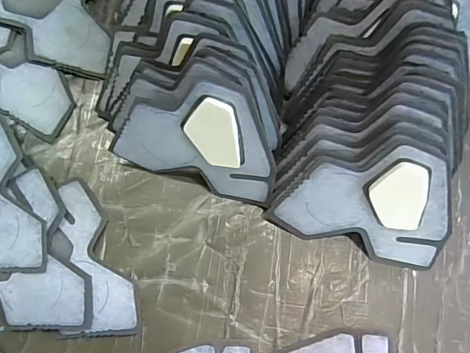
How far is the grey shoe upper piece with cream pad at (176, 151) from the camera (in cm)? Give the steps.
Opposite edges: (115, 136), (271, 190)
Real size ~ 11.9 cm
Apparent size = sqrt((271 - 115)**2 + (190 - 136)**2) = 165 px
Focal length ~ 390 px
Depth = focal length * real size / apparent size = 390 * 11.9 / 165 = 28.1 cm
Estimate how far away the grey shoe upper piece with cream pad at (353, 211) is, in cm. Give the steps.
Opposite edges: (275, 198), (441, 247)
Real size ~ 12.5 cm
Apparent size = sqrt((441 - 275)**2 + (247 - 198)**2) = 173 px
Depth = focal length * real size / apparent size = 390 * 12.5 / 173 = 28.2 cm
